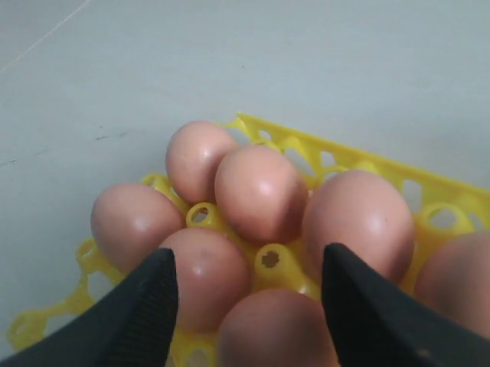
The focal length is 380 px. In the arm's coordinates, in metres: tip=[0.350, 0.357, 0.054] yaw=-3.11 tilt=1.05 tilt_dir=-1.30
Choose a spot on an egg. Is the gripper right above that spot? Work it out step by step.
Egg: at (272, 329)
Spot straight below the gripper: (260, 286)
Error right in the image ≈ 0.006 m
Error up in the image ≈ -0.015 m
Image right, in the arm's axes = (cos(yaw), sin(yaw)) = (cos(-3.11), sin(-3.11)) = (-1.000, -0.032)
Image up, in the arm's axes = (-sin(yaw), cos(yaw)) = (0.032, -1.000)
Move = error right × image right + error up × image up = 0.006 × (-1.000, -0.032) + (-0.015) × (0.032, -1.000) = (-0.006, 0.015) m
Goal = tip + move = (0.350, 0.357) + (-0.006, 0.015) = (0.344, 0.372) m
Distance to move = √((-0.006)² + 0.015²) = 0.016 m
Lined up (within 0.02 m)? 0.016 < 0.02, so yes
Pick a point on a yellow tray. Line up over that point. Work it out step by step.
Yellow tray: at (344, 157)
Spot straight below the gripper: (260, 286)
Error right in the image ≈ 0.034 m
Error up in the image ≈ 0.077 m
Image right, in the arm's axes = (cos(yaw), sin(yaw)) = (cos(-3.11), sin(-3.11)) = (-1.000, -0.032)
Image up, in the arm's axes = (-sin(yaw), cos(yaw)) = (0.032, -1.000)
Move = error right × image right + error up × image up = 0.034 × (-1.000, -0.032) + 0.077 × (0.032, -1.000) = (-0.032, -0.078) m
Goal = tip + move = (0.350, 0.357) + (-0.032, -0.078) = (0.318, 0.279) m
Distance to move = √((-0.032)² + (-0.078)²) = 0.084 m
Lined up already (within 0.02 m)? 0.084 ≥ 0.02, so no
